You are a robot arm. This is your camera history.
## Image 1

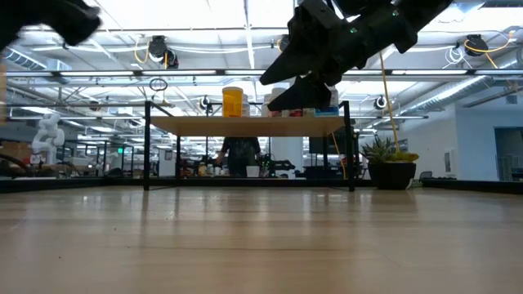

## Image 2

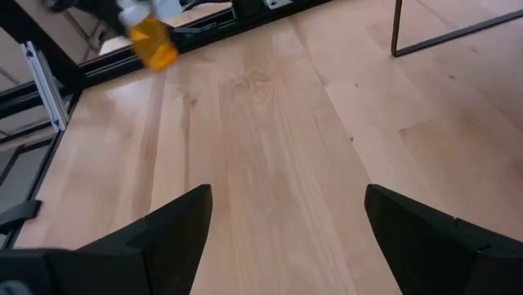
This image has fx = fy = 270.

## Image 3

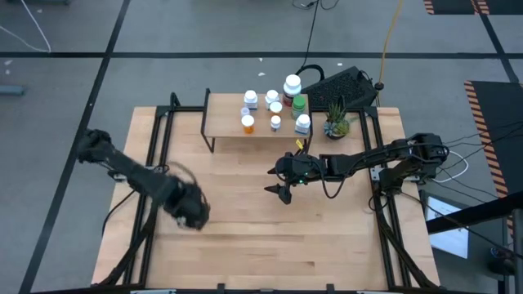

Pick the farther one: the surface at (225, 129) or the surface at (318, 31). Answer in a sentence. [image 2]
Of the surface at (225, 129) and the surface at (318, 31), the camera is farther from the surface at (318, 31).
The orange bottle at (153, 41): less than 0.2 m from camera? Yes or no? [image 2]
No
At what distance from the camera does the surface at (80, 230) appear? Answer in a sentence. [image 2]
The distance between the lens and the surface at (80, 230) is 0.30 m.
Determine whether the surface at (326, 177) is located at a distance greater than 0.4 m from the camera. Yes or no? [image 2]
No
